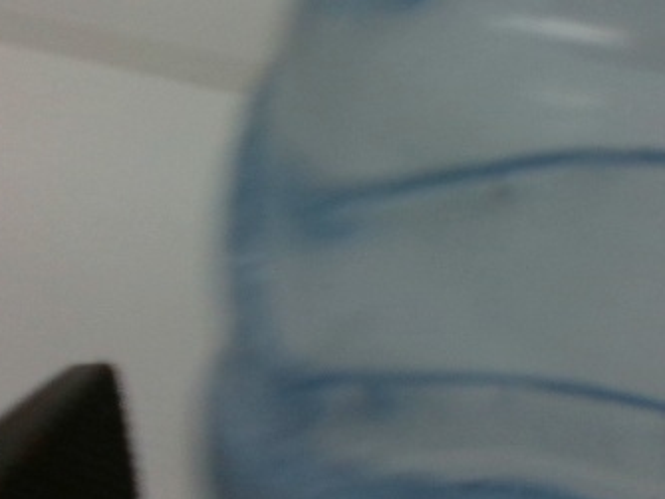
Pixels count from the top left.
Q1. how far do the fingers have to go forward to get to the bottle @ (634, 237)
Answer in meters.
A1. Roughly 0.132 m.

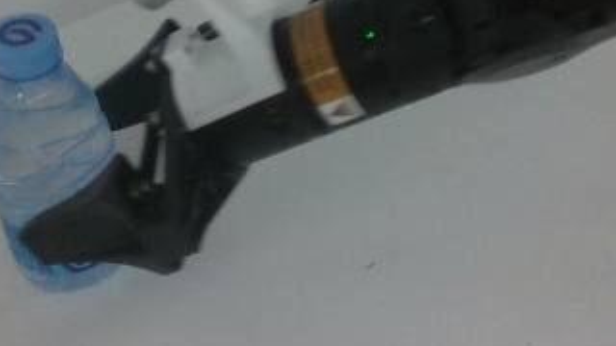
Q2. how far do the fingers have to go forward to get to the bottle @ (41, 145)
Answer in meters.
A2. Roughly 0.274 m.

